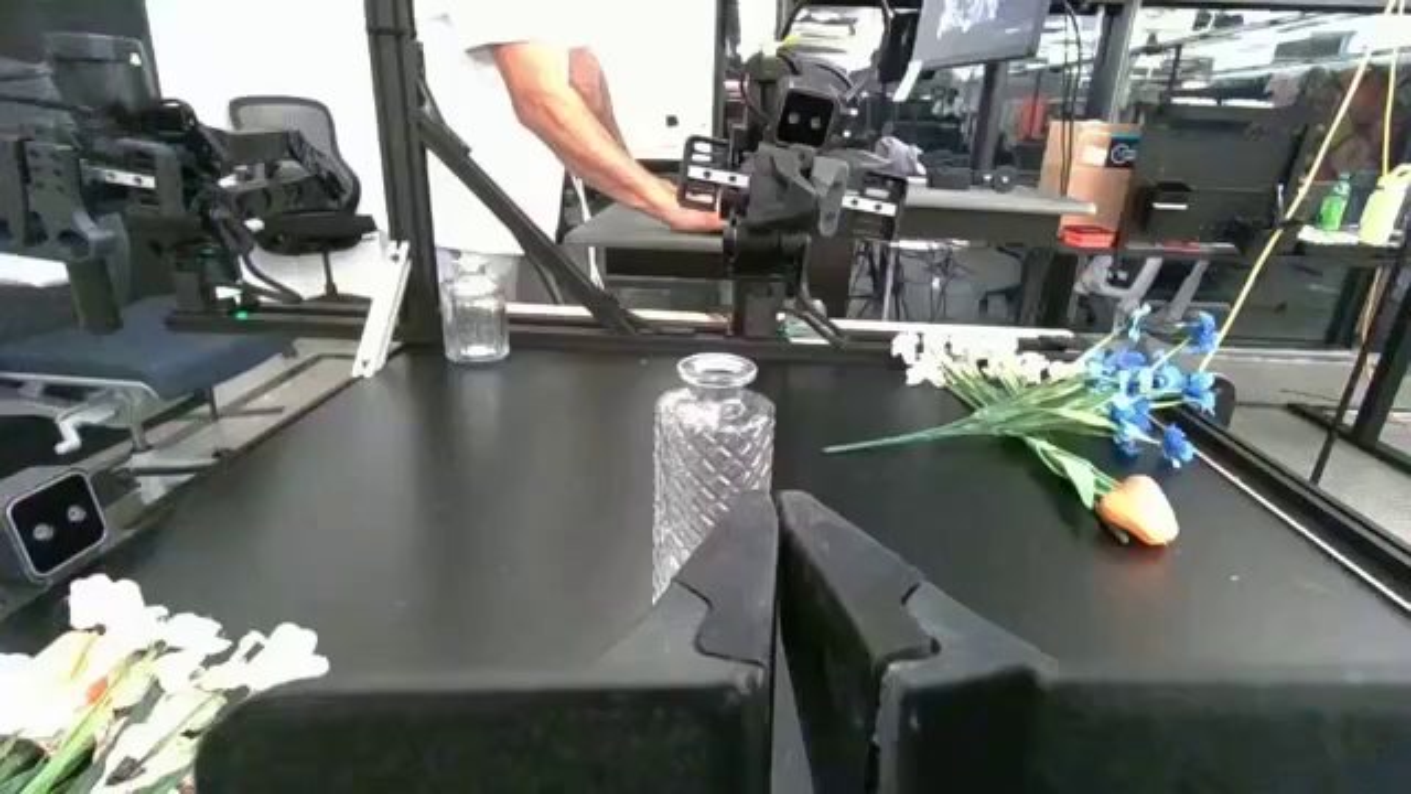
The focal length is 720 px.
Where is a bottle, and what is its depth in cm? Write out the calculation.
Position in the image: (472, 294)
Edge pixels: (471, 265), (477, 362)
Size in the image = √((477 − 471)² + (362 − 265)²) = 97 px
Real size ≈ 9.4 cm
Distance = focal length × real size ÷ size in the image = 720 × 9.4 ÷ 97 = 69.8 cm
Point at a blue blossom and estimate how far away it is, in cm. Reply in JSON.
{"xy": [1178, 451], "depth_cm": 53.8}
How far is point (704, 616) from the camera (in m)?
0.067
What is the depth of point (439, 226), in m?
0.776
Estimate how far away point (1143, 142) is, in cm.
205.2
